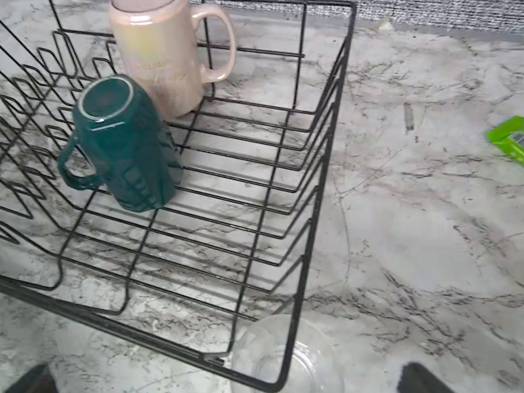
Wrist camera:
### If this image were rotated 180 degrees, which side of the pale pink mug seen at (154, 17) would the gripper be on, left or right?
left

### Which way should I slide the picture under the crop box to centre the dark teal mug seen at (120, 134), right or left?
right

